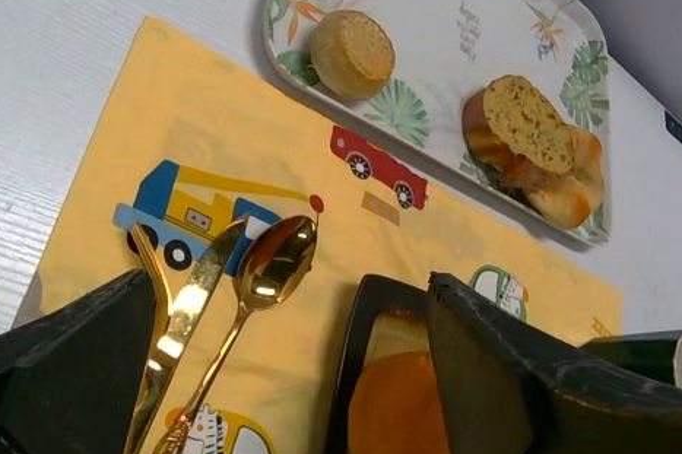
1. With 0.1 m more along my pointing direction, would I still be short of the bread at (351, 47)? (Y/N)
Y
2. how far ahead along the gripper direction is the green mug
0.118 m
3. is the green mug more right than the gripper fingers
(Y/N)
Y
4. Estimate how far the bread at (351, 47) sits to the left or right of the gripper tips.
0.033 m right
